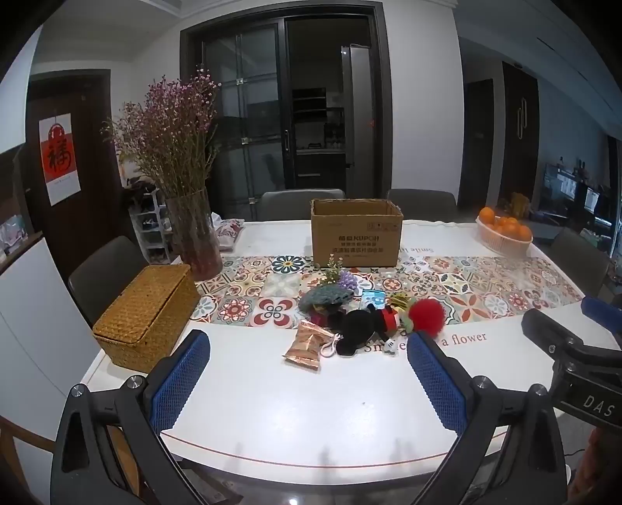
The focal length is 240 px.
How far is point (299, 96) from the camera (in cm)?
301.4
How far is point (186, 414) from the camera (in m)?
0.297
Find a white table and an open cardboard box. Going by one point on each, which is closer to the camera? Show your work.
White table: pixel (272, 420), depth ≈ 30.1 cm
Open cardboard box: pixel (356, 237), depth ≈ 59.2 cm
Depths: 30.1 < 59.2
Closer to the camera: white table
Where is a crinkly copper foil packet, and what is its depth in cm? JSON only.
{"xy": [306, 343], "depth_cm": 38.9}
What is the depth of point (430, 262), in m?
0.647
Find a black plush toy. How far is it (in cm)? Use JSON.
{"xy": [355, 329], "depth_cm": 40.6}
